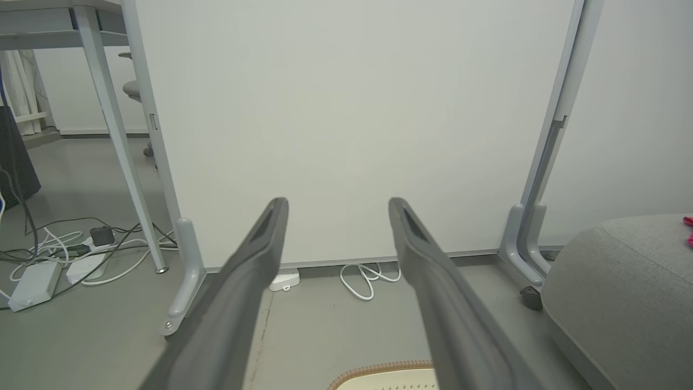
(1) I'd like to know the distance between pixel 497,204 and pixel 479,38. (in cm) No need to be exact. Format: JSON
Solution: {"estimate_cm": 46}
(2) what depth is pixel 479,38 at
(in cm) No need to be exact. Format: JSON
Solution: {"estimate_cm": 60}
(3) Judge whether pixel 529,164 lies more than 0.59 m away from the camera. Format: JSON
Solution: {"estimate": true}
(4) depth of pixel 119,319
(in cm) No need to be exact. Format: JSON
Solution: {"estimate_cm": 68}
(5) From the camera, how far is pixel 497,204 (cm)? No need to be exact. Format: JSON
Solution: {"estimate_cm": 79}
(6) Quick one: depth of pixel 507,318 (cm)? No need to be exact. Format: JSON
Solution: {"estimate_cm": 70}
